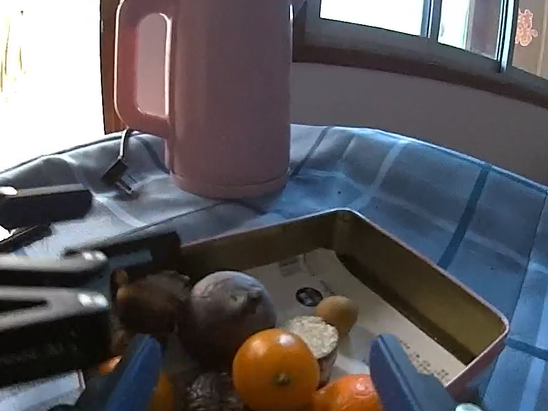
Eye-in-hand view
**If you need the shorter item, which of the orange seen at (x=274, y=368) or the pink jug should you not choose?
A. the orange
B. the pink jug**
B. the pink jug

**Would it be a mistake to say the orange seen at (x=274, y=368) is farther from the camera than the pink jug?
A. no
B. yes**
B. yes

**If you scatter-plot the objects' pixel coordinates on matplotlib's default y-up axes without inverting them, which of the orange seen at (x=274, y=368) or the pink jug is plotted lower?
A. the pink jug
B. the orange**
A. the pink jug

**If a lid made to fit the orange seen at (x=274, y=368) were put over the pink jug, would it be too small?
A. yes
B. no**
A. yes

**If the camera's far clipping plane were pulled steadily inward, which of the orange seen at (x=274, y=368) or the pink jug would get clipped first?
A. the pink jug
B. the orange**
A. the pink jug

